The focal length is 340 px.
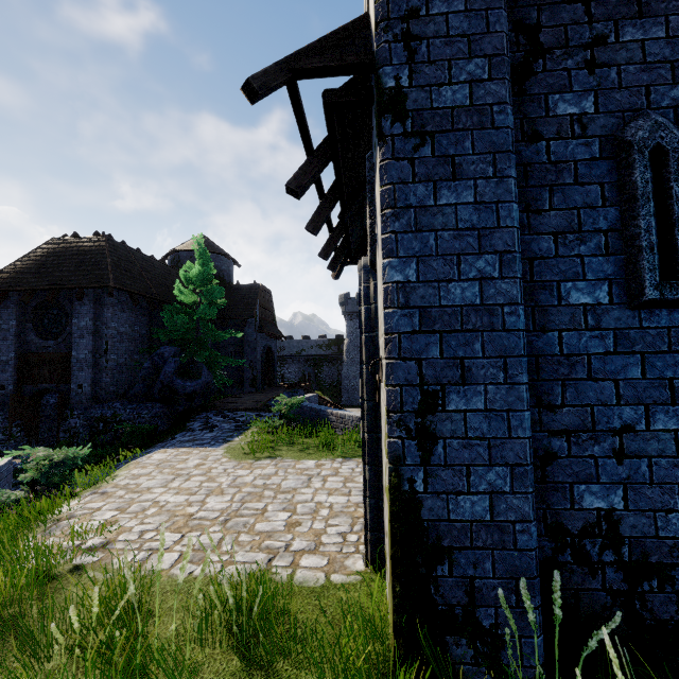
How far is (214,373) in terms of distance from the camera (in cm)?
1836

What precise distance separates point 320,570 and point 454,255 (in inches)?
140

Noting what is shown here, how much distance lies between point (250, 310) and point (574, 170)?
1039 inches

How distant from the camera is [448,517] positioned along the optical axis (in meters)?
2.35

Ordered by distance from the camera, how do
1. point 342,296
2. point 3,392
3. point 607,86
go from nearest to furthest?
point 607,86, point 3,392, point 342,296

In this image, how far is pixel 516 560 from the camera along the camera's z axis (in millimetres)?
2295

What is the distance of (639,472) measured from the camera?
2.46m

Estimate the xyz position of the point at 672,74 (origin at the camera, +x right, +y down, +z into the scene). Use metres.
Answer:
(2.57, -2.04, 2.62)

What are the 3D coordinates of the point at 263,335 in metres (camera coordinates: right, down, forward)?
(-6.57, -0.32, 29.42)

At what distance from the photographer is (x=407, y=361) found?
7.99 ft

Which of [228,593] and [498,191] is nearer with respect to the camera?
[498,191]

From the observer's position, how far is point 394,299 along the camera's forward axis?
2.47m

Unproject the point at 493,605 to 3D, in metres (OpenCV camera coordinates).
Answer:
(1.04, 1.79, 2.29)

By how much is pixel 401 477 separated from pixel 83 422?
17433 millimetres

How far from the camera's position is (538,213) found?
2633 millimetres

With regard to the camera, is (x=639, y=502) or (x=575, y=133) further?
(x=575, y=133)

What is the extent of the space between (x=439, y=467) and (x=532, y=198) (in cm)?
216

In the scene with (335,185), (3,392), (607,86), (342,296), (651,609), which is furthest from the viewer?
(342,296)

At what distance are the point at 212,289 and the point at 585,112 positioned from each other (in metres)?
17.7

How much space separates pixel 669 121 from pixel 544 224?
1193 millimetres

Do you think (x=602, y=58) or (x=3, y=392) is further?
(x=3, y=392)

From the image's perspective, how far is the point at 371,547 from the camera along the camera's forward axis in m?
3.72

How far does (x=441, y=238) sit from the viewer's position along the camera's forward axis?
2.47 metres
